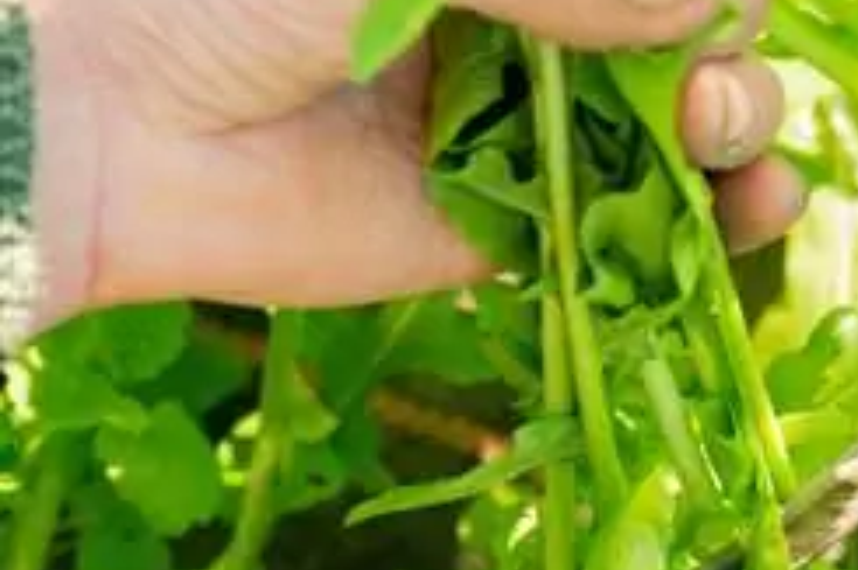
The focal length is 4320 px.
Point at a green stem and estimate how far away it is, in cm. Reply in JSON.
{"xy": [572, 271], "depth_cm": 70.7}
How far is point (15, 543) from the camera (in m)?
0.901
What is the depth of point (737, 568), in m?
0.776
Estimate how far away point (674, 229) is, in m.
0.715
